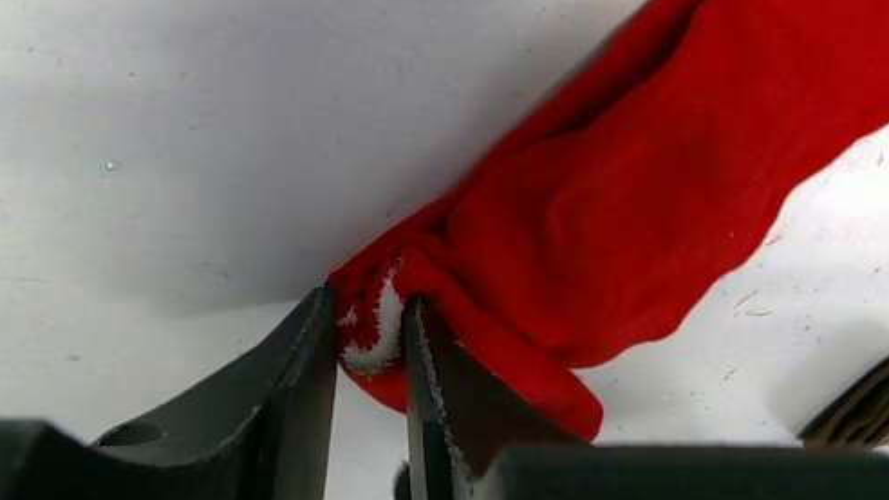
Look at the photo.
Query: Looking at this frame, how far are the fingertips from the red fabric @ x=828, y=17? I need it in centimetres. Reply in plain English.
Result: 11.3 centimeters away.
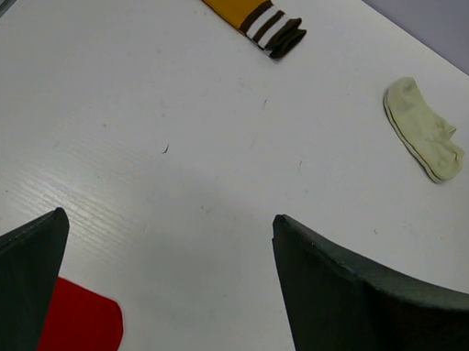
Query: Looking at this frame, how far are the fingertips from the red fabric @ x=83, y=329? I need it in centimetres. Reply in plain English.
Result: 21.8 centimeters away.
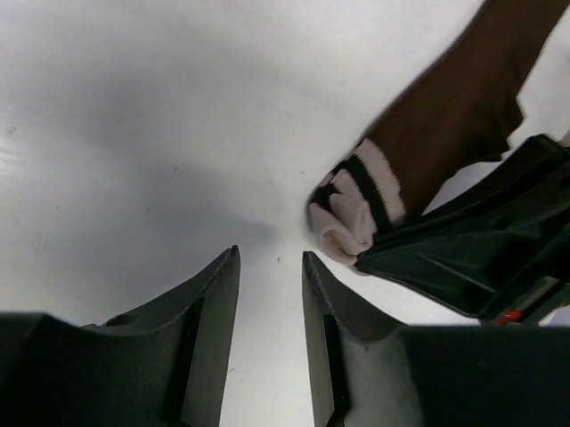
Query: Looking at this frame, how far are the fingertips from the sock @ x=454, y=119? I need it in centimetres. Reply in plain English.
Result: 15.8 centimeters away.
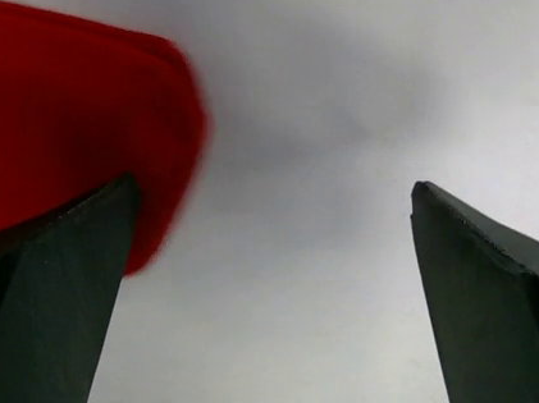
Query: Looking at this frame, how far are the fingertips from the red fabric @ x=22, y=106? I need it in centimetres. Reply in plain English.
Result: 7.5 centimeters away.
